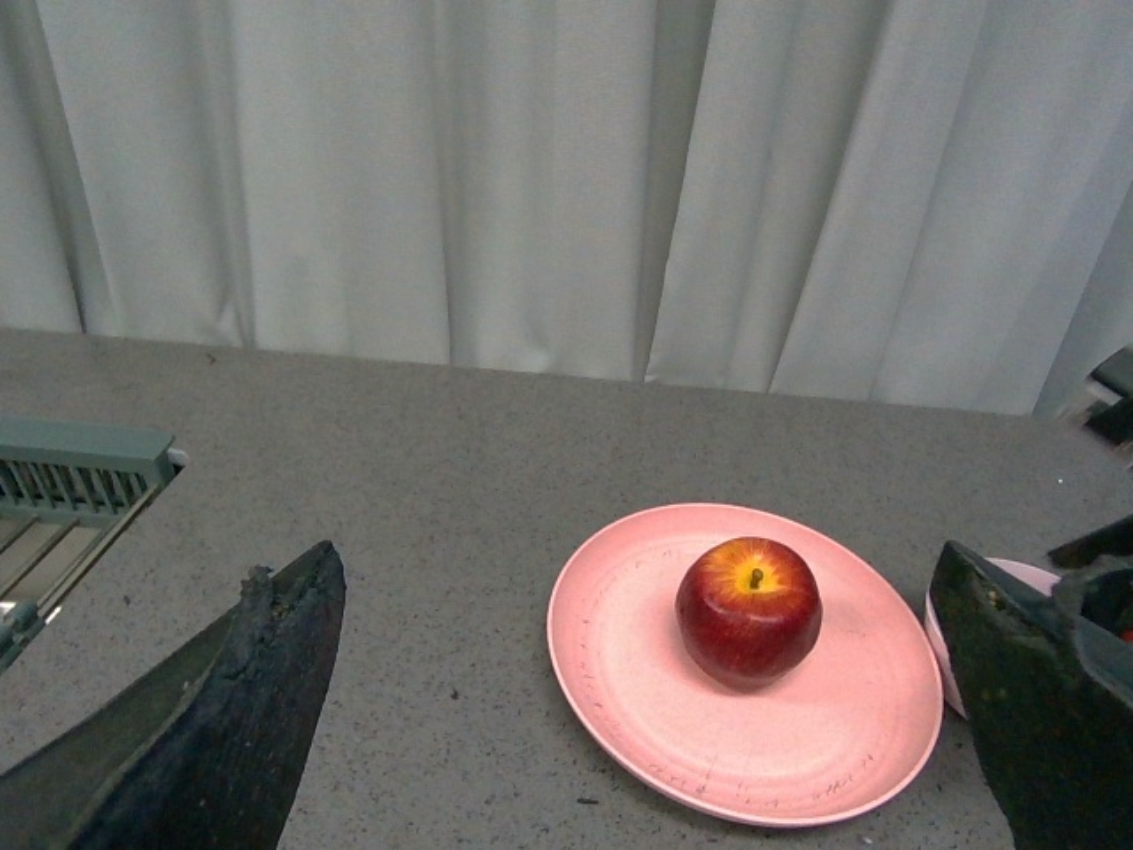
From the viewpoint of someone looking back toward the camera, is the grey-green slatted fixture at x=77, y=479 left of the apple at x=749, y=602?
No.
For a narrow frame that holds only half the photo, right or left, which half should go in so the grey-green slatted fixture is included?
Left.
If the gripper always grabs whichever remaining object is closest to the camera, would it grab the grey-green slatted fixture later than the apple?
Yes.
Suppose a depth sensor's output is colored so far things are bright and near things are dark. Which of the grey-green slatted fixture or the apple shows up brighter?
The grey-green slatted fixture.
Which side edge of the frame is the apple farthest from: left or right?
Left.
